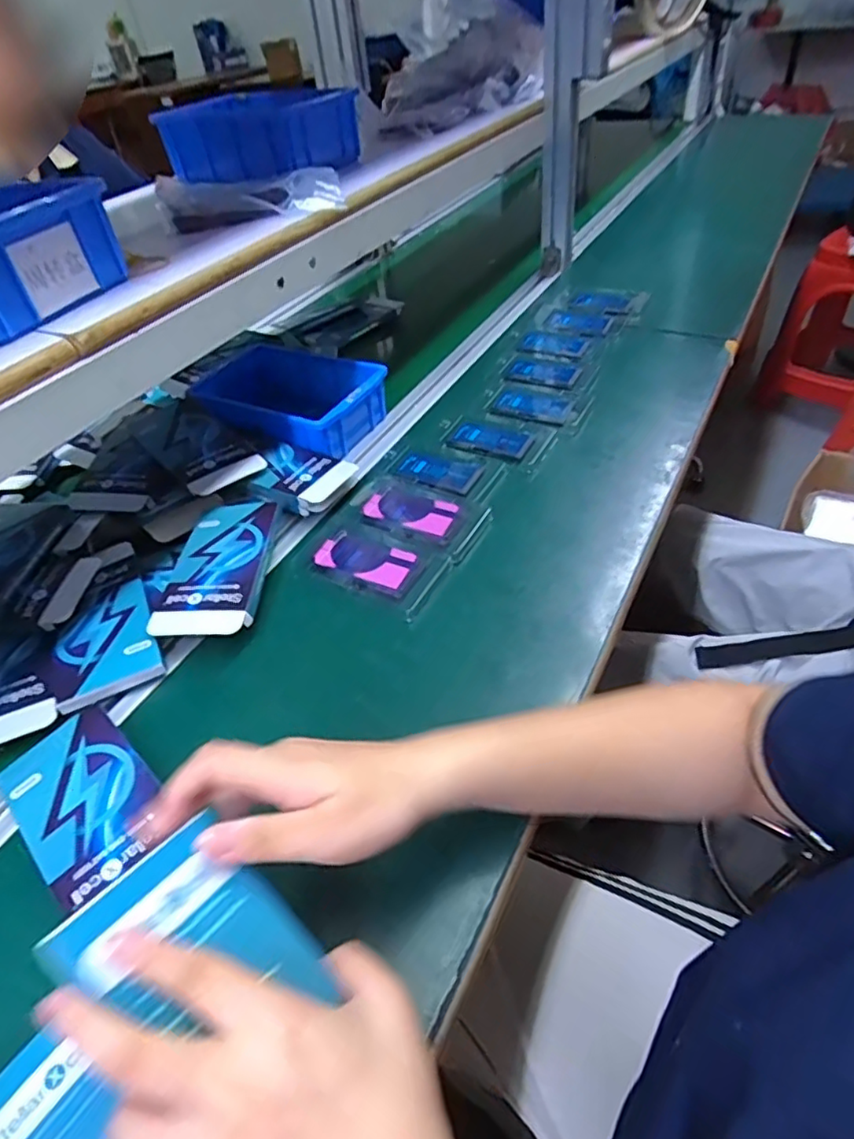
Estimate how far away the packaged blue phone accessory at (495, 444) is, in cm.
65.9
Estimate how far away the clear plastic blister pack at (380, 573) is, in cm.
53.2
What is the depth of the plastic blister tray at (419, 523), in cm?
57.6
